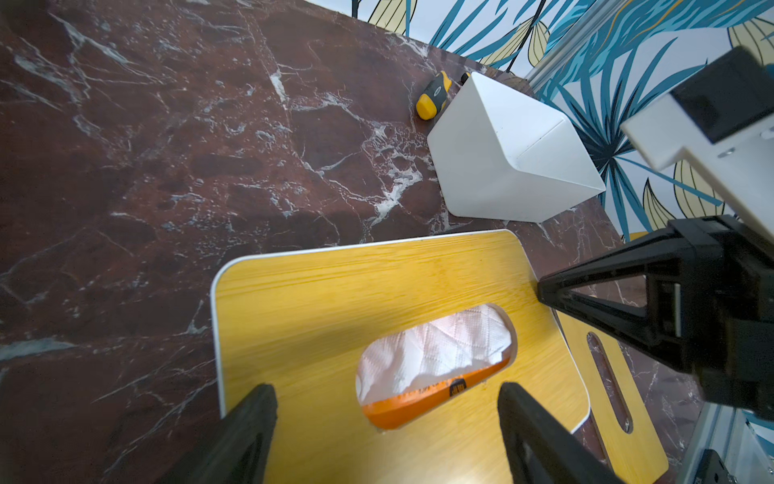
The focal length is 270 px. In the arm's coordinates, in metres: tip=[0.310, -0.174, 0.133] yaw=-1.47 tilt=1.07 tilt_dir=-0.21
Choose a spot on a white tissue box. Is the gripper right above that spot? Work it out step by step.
White tissue box: at (493, 163)
Spot straight below the gripper: (354, 396)
Error right in the image ≈ 0.143 m
Error up in the image ≈ 0.197 m
Image right, in the arm's axes = (cos(yaw), sin(yaw)) = (cos(-1.47), sin(-1.47)) = (0.101, -0.995)
Image up, in the arm's axes = (-sin(yaw), cos(yaw)) = (0.995, 0.101)
Move = error right · image right + error up · image up = 0.143 · (0.101, -0.995) + 0.197 · (0.995, 0.101) = (0.210, -0.122) m
New position = tip + move = (0.310, -0.174) + (0.210, -0.122) = (0.520, -0.296) m
Distance to move = √(0.210² + (-0.122)²) = 0.243 m
Lined up (within 0.02 m)? 0.243 ≥ 0.02, so no
